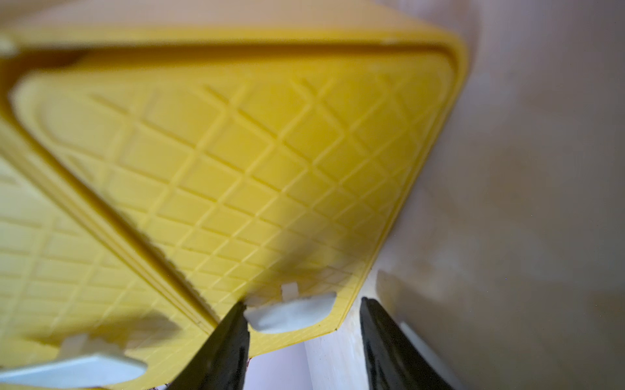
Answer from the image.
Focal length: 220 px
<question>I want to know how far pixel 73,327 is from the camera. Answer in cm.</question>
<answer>It's 7.1 centimeters away.</answer>
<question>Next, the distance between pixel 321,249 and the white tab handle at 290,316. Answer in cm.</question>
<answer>Roughly 3.1 centimeters.</answer>
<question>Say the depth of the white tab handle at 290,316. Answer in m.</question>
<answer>It's roughly 0.086 meters from the lens.</answer>
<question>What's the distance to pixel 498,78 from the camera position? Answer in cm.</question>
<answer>Around 4.0 centimeters.</answer>
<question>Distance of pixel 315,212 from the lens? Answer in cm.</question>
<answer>The depth is 6.3 centimeters.</answer>
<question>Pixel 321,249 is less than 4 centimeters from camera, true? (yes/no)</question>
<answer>No</answer>
